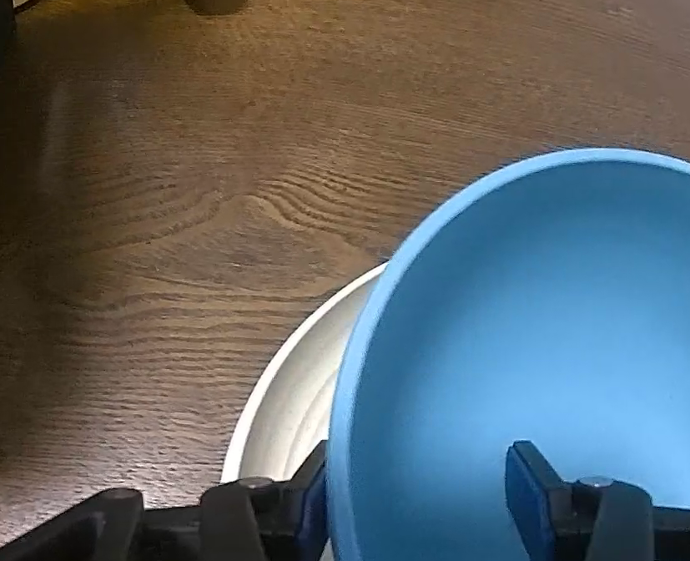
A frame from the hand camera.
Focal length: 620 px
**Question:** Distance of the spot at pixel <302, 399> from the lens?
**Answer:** approx. 19.6 cm

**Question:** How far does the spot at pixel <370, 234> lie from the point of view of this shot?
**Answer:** approx. 26.0 cm

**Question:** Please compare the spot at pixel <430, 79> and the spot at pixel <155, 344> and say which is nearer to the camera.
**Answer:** the spot at pixel <155, 344>

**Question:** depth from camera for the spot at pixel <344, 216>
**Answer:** approx. 26.2 cm

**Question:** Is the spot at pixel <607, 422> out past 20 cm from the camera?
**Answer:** no

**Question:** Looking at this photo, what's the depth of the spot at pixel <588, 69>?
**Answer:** approx. 33.1 cm

